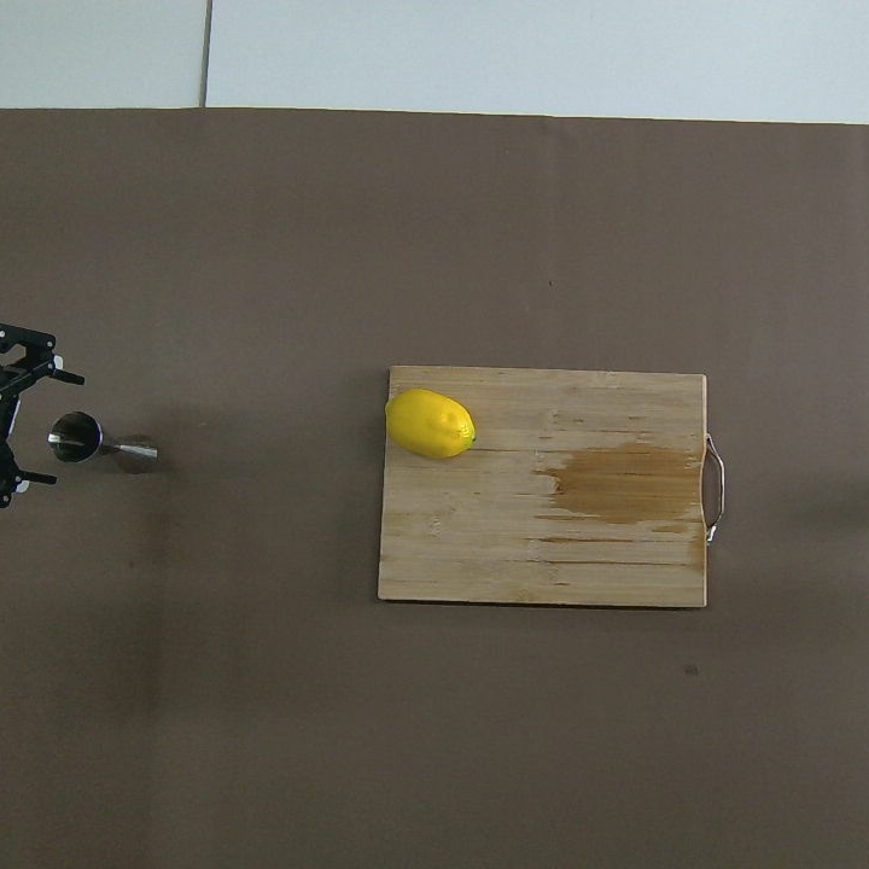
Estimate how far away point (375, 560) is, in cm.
85.5
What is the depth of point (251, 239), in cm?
90.3
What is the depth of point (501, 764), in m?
0.832
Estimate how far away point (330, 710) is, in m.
0.841
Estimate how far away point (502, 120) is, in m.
0.932
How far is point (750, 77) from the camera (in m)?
0.942
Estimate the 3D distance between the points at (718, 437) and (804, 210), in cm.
27.8
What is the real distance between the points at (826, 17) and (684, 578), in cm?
66.9
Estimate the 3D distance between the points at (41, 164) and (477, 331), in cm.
52.5
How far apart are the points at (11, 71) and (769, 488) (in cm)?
96.6
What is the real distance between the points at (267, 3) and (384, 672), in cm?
76.5
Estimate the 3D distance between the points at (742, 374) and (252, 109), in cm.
62.0
